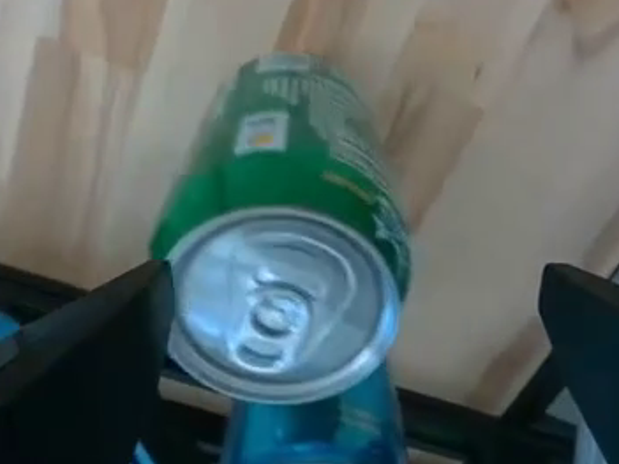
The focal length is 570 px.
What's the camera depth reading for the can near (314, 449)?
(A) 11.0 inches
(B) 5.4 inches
B
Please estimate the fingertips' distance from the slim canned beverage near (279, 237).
0.7 inches
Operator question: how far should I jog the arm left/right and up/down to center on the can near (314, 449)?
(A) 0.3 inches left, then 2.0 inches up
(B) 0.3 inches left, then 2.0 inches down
B
